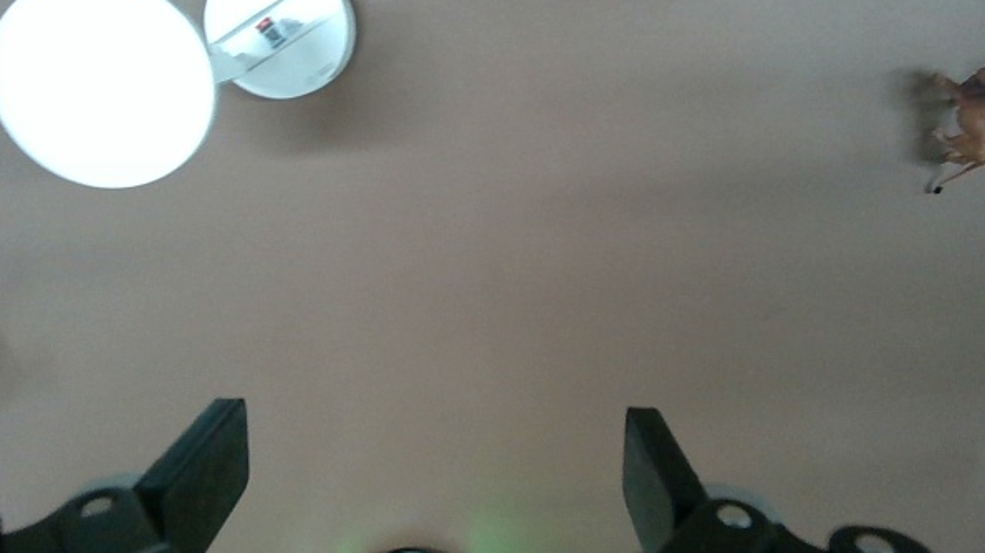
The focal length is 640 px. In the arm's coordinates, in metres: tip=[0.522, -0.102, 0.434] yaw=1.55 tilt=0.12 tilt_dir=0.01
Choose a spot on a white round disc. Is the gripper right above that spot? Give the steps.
White round disc: pixel (98, 68)
Going straight down, the gripper lands at: (463, 171)
Offset right in the image ≈ -0.195 m
Offset up in the image ≈ 0.099 m
Image right, in the arm's axes = (cos(yaw), sin(yaw)) = (cos(1.55), sin(1.55)) = (0.021, 1.000)
Image up, in the arm's axes = (-sin(yaw), cos(yaw)) = (-1.000, 0.021)
Move = offset right × image right + offset up × image up = -0.195 × (0.021, 1.000) + 0.099 × (-1.000, 0.021) = (-0.103, -0.193) m
New position = tip + move = (0.522, -0.102) + (-0.103, -0.193) = (0.419, -0.295) m
Distance to move = √((-0.103)² + (-0.193)²) = 0.219 m
Lined up (within 0.02 m)? 0.219 ≥ 0.02, so no
